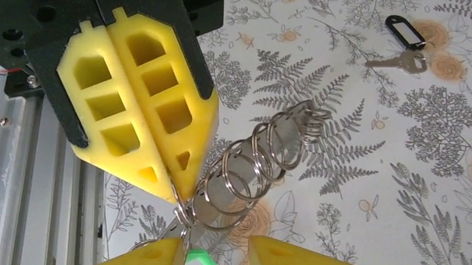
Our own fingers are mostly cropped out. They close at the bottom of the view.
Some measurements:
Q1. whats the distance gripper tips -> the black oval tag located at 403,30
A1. 316 mm

